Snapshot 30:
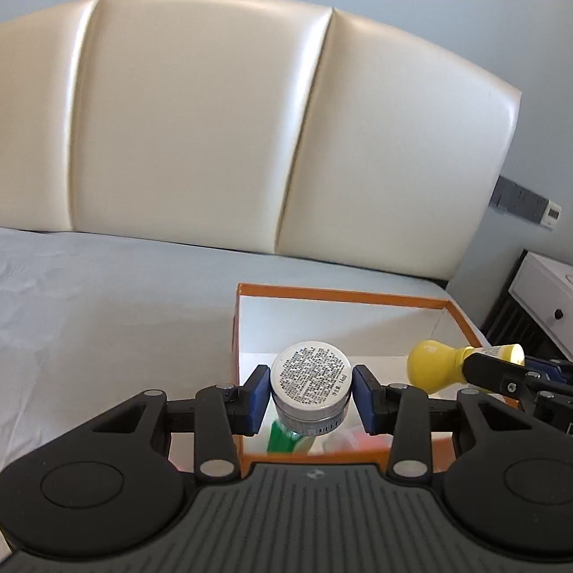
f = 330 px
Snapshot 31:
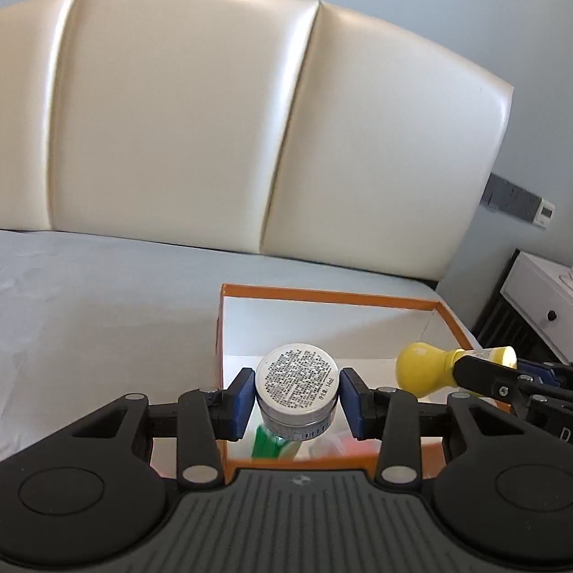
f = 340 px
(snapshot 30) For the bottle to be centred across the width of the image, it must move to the left.
